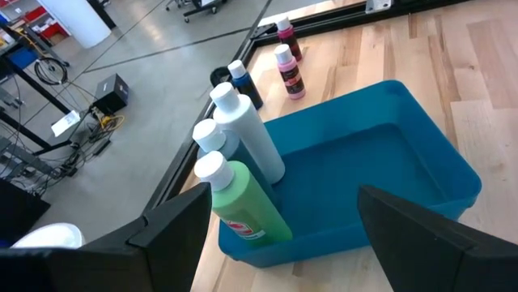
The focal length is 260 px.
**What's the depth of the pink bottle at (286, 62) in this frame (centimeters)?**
44.9 centimeters

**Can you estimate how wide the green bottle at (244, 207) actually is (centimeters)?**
4.7 centimeters

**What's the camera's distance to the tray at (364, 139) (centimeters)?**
37.8 centimeters

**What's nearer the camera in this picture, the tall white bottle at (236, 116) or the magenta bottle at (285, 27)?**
the tall white bottle

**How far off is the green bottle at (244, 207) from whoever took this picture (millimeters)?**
231 millimeters

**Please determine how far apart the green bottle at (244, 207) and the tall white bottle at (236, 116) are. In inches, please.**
4.3 inches

